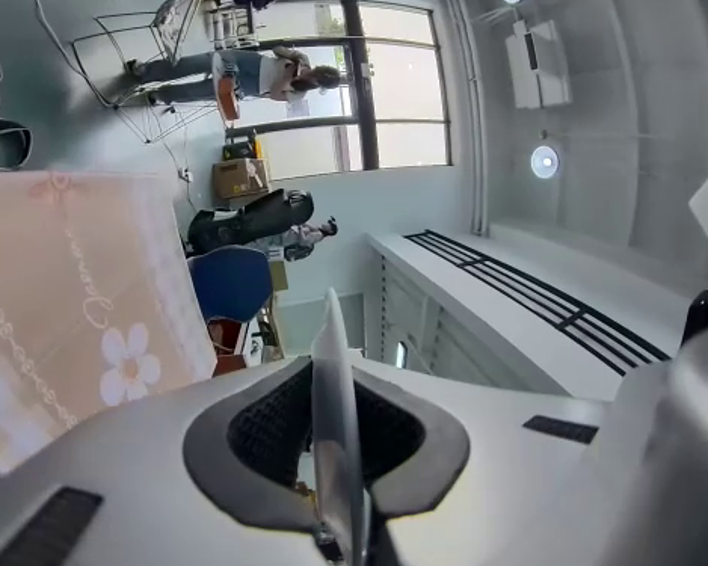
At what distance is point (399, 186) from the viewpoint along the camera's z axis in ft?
12.983

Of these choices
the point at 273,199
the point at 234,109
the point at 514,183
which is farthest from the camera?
the point at 514,183

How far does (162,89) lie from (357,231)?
11.456 feet

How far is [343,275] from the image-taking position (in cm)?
436.9

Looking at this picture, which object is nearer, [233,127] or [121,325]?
[121,325]

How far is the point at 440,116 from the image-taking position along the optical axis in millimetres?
3789

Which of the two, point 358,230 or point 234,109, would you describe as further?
point 358,230

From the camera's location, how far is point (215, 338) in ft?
6.160

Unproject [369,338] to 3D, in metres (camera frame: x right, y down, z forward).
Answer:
(0.354, 1.276, 5.248)

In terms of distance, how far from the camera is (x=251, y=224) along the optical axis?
4.183 ft

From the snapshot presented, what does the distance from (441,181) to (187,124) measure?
170.00 inches

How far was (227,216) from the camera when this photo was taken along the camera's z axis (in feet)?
4.033

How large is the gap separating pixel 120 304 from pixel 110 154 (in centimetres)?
120.0

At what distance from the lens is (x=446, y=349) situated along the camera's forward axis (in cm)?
283.2

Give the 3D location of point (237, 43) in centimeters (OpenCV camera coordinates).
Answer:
(-168.2, -374.1, 205.8)

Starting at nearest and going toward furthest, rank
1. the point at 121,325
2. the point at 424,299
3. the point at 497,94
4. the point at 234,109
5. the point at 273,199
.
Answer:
the point at 121,325 → the point at 234,109 → the point at 273,199 → the point at 424,299 → the point at 497,94

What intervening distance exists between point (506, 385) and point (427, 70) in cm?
518.4

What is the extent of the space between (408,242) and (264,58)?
3.125m

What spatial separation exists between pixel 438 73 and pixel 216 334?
18.867ft

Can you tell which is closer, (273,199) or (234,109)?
(234,109)

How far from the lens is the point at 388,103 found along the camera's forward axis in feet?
11.186

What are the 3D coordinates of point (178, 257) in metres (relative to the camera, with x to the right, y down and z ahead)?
(-0.463, -0.056, 0.494)

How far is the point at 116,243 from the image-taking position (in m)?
0.268
